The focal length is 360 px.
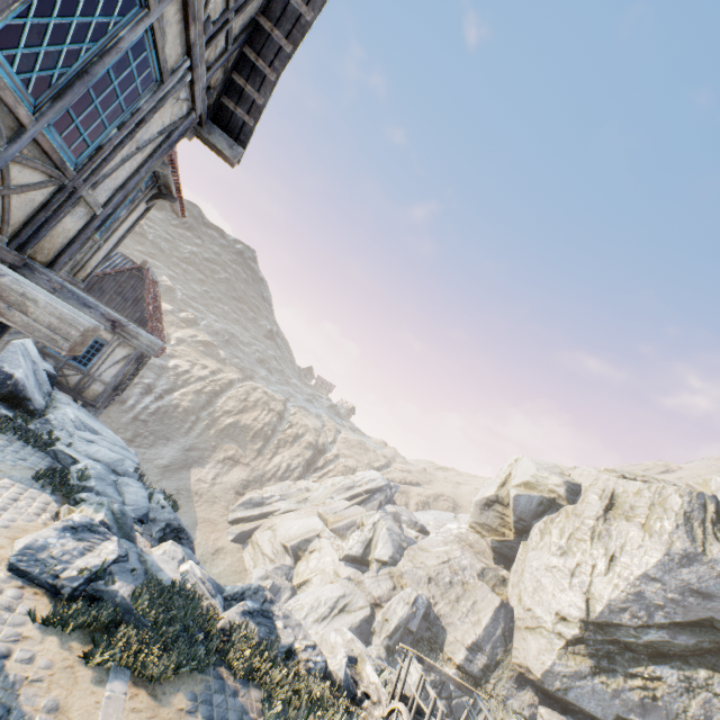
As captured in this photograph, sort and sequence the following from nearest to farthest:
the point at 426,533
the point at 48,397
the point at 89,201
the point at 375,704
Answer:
the point at 89,201 < the point at 375,704 < the point at 48,397 < the point at 426,533

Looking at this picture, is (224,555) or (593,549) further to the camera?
(224,555)

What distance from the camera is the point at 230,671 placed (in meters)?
6.20

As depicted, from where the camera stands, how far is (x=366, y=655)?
7980 millimetres

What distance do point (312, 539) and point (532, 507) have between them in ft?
60.5

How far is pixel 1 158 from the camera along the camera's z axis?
270 centimetres

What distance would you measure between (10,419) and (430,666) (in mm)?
11628

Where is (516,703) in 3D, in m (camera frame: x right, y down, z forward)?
(8.66, 18.96, 19.86)

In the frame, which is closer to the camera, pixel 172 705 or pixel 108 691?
pixel 108 691

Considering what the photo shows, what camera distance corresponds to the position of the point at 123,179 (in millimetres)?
4418

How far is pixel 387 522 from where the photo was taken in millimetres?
31922

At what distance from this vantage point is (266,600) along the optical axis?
8.20 m

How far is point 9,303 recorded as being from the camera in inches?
65.0

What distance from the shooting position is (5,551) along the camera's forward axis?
5.73 m

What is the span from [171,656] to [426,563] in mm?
26532

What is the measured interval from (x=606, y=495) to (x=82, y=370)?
1255 inches

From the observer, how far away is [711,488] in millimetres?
23328

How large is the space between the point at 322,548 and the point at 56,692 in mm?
28815

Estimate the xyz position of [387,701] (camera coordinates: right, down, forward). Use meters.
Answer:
(0.52, 6.38, 6.73)

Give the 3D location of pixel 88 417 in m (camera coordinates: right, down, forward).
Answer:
(-9.83, 2.10, 13.03)

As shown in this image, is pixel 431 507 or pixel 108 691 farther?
pixel 431 507

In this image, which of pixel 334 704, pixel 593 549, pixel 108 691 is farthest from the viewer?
pixel 593 549

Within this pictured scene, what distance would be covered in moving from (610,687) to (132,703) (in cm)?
2392
